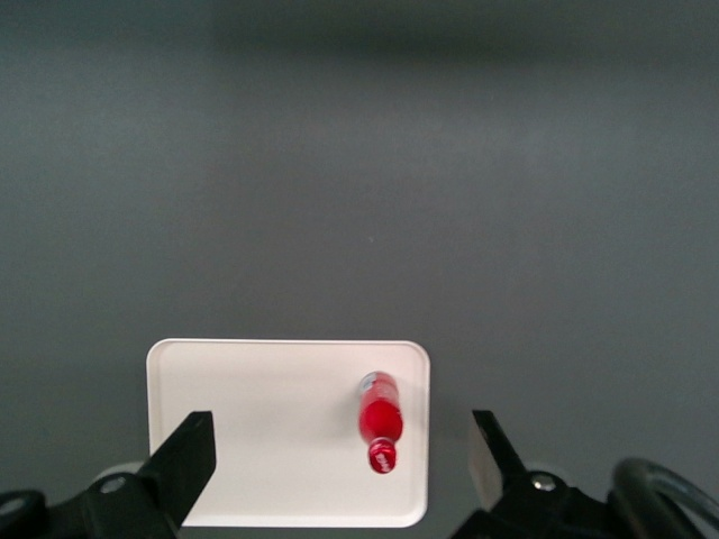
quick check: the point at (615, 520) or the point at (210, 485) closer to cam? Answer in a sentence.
When the point at (615, 520) and the point at (210, 485) are compared by distance to the camera, the closer is the point at (615, 520).
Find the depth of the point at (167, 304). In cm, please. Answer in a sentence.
The point at (167, 304) appears at a camera distance of 58.2cm.
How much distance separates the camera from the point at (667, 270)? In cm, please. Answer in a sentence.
From where the picture was taken, the point at (667, 270) is about 58.8cm away.
